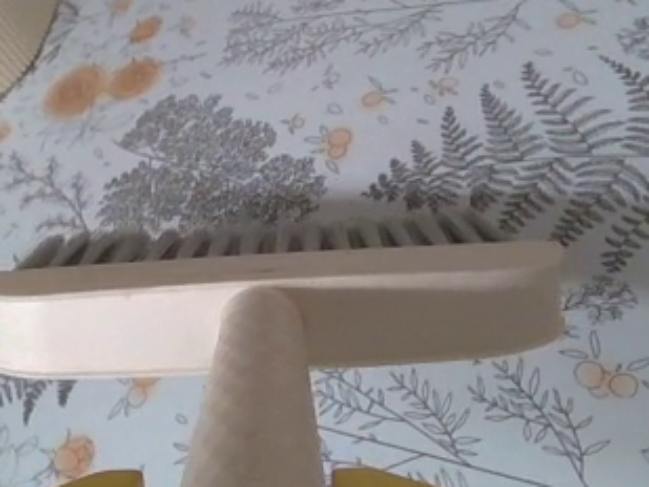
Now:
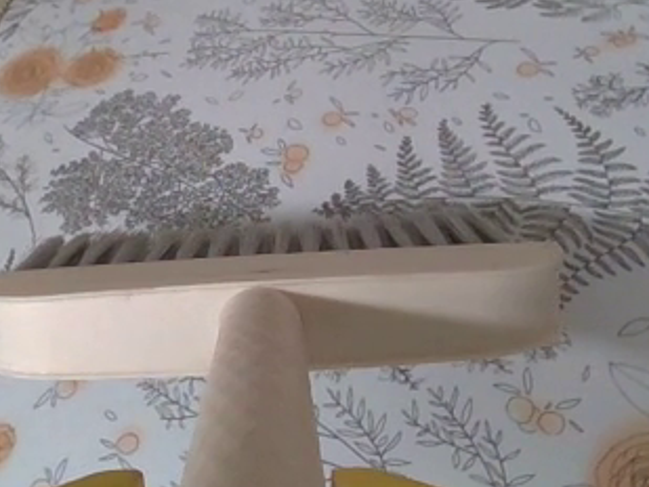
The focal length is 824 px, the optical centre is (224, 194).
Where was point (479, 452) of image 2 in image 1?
[551, 422]
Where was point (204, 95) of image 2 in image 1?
[244, 91]
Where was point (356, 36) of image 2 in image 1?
[388, 11]
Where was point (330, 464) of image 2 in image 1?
[400, 448]
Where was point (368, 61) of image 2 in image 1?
[403, 35]
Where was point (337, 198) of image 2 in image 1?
[383, 178]
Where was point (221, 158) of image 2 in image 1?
[266, 152]
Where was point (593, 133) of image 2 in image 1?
[643, 78]
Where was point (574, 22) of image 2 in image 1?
out of view
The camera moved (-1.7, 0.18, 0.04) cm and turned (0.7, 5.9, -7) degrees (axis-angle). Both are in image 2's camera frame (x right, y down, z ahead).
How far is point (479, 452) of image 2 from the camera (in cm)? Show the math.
In image 1: (551, 422)
Lens distortion: small
Without the rotation = (551, 422) rotated by (-0.7, -5.9, 7) degrees = (428, 457)
Shift in x = 428 - 479 = -51 px
Pixels from centre = 428 - 224 = 204 px
Depth = (focal length × move right - pixels from centre × move ahead) / shift = (824 × (-1.7) - 204 × 0.04) / (-51) = (-1400.8 - 8.16) / (-51) = -1408.96 / (-51) = 27.6 cm
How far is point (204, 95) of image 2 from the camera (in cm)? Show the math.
In image 1: (244, 91)
Lens distortion: small
Without the rotation = (244, 91) rotated by (-0.7, -5.9, 7) degrees = (171, 99)
Shift in x = 171 - 204 = -33 px
Pixels from centre = 171 - 224 = -53 px
Depth = (focal length × move right - pixels from centre × move ahead) / shift = (824 × (-1.7) - (-53) × 0.04) / (-33) = (-1400.8 - (-2.12)) / (-33) = -1398.68 / (-33) = 42.4 cm
